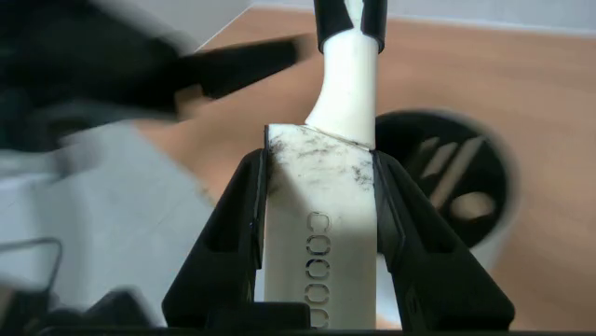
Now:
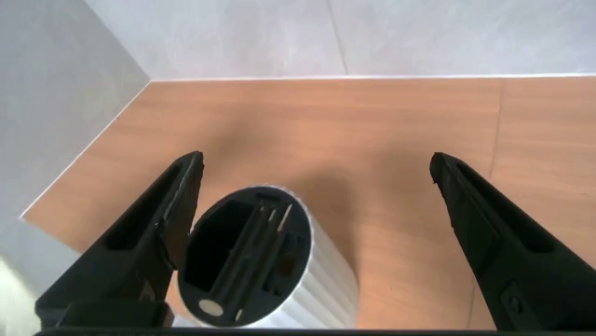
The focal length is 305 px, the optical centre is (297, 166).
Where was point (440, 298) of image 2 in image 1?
out of view
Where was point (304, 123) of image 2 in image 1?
[434, 66]
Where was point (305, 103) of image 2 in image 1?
[437, 44]
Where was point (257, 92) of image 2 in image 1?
hidden
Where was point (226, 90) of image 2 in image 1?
hidden
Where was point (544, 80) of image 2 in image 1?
out of view
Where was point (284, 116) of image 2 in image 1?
[408, 55]
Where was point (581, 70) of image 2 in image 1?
out of view
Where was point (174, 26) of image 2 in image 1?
out of view
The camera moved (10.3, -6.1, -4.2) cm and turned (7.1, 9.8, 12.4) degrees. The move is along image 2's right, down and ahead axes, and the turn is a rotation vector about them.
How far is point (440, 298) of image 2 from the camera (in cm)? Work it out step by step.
Match in image 1: out of view, so can't triangulate
Estimated depth ≈ 36.4 cm
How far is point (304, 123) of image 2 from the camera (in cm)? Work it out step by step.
Match in image 1: (434, 66)
Lens distortion: small
Corrected for the turn = (434, 66) rotated by (-7.1, -9.8, -12.4) degrees = (354, 91)
Disparity in x = 354 − 304 = 50 px
Pixels from centre = 354 − 297 = 57 px
Depth = (focal length × move right − pixels from centre × move ahead) / disparity = (305 × 10.3 − 57 × (-4.2)) / 50 = (3141.5 − (-239.4)) / 50 = 3380.9 / 50 = 67.6 cm
